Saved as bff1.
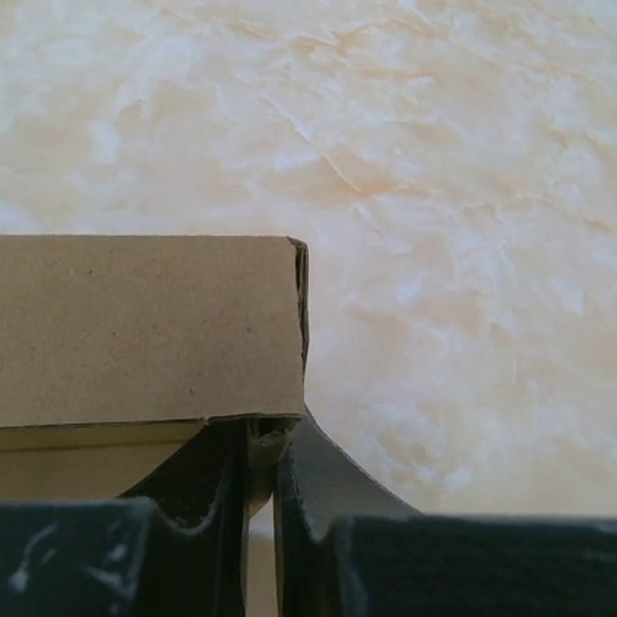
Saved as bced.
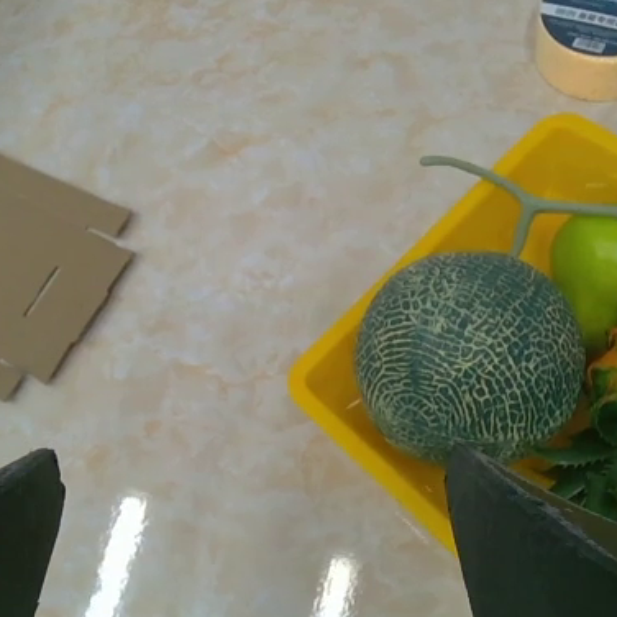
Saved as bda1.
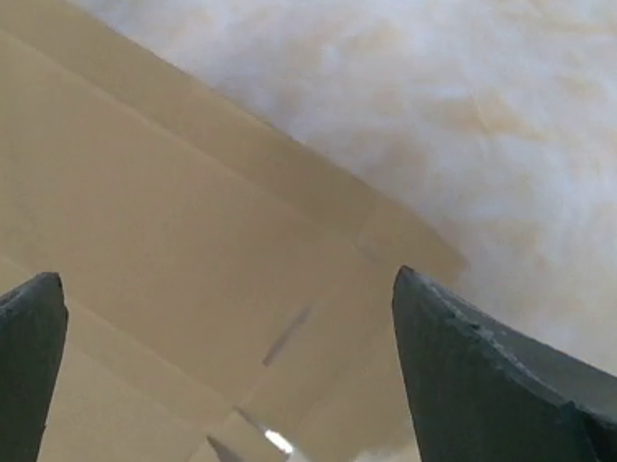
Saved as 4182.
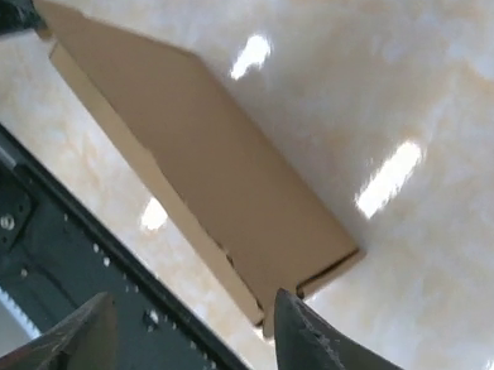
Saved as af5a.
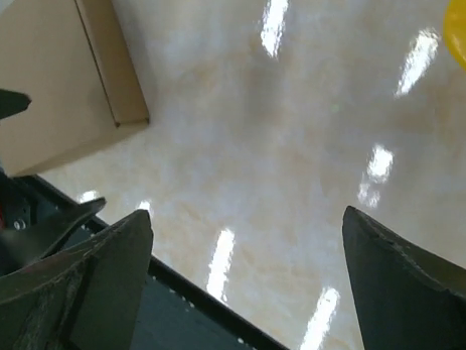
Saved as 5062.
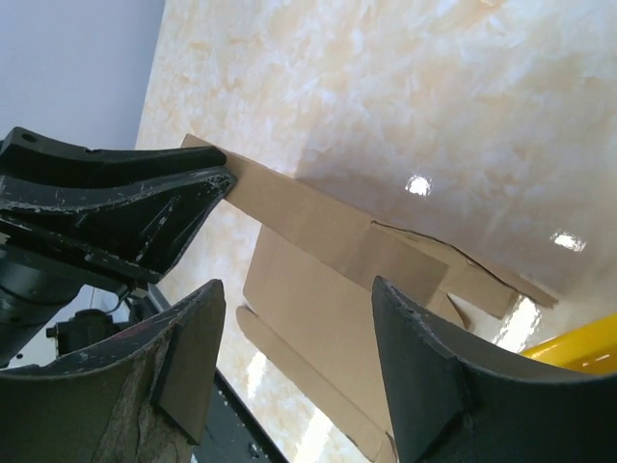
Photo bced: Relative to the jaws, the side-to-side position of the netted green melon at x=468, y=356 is 9.5 centimeters right.
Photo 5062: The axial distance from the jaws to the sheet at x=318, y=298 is 11.0 centimeters.
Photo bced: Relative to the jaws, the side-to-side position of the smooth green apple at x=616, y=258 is 19.3 centimeters right.
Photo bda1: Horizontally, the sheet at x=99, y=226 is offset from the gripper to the left.
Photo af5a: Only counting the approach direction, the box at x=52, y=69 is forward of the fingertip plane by 18.4 centimeters.
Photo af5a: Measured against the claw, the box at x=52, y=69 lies left.
